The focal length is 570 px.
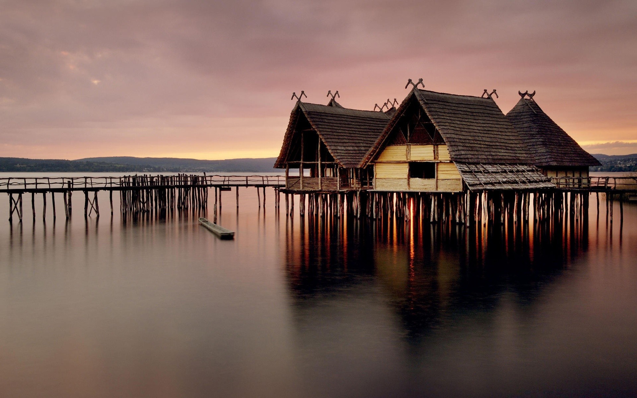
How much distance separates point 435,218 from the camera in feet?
107

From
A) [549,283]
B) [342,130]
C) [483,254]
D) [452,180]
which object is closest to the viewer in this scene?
[549,283]

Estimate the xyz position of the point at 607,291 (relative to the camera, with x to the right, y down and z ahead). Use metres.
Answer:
(8.56, 2.74, 16.95)

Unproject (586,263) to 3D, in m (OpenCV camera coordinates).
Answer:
(10.02, 2.42, 21.42)

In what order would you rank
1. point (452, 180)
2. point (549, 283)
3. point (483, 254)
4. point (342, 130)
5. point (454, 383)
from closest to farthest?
1. point (454, 383)
2. point (549, 283)
3. point (483, 254)
4. point (452, 180)
5. point (342, 130)

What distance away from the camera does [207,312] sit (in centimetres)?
1471

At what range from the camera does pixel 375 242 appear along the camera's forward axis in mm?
26500

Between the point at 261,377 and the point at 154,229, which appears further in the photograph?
the point at 154,229

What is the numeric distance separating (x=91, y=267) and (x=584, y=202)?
28243mm

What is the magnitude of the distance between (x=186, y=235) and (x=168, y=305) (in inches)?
593

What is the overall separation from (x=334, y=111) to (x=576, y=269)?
1890 cm

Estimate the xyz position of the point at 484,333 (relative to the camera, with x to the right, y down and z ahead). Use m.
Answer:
(3.64, 2.95, 12.57)

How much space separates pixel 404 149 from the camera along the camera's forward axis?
30828 mm

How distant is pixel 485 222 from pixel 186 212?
891 inches

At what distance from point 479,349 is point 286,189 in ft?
83.4

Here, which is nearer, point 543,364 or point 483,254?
point 543,364

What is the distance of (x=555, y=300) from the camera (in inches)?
616

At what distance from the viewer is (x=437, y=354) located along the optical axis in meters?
11.3

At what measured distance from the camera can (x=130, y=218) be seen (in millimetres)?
39969

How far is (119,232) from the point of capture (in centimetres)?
3188

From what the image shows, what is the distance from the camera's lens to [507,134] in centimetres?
3419

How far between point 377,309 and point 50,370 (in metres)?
7.64

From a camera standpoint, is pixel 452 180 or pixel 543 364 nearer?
pixel 543 364
